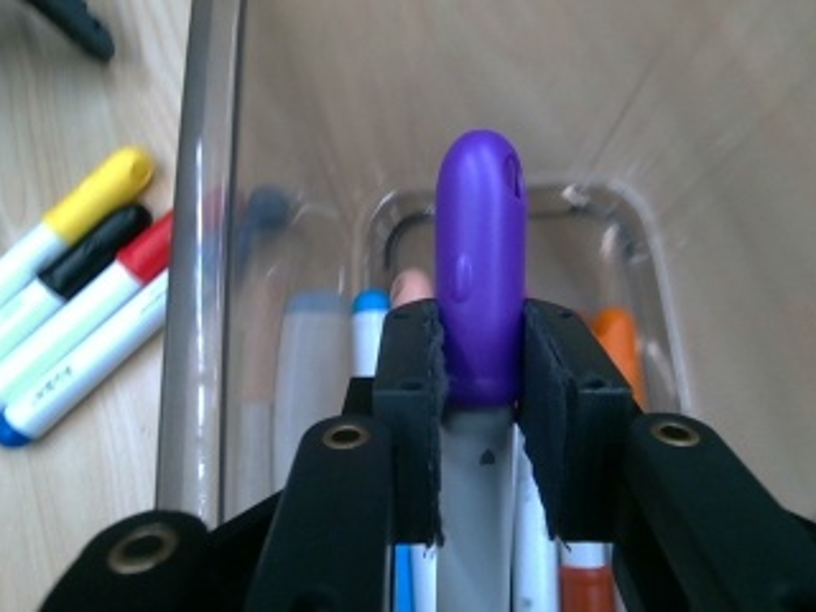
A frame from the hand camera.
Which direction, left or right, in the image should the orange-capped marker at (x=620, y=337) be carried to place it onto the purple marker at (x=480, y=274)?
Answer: left
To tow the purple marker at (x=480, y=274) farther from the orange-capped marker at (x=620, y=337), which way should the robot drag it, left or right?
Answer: left
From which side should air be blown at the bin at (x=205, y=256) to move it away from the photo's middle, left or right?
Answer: right
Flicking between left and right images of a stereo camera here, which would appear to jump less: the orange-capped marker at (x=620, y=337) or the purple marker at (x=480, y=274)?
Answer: the orange-capped marker
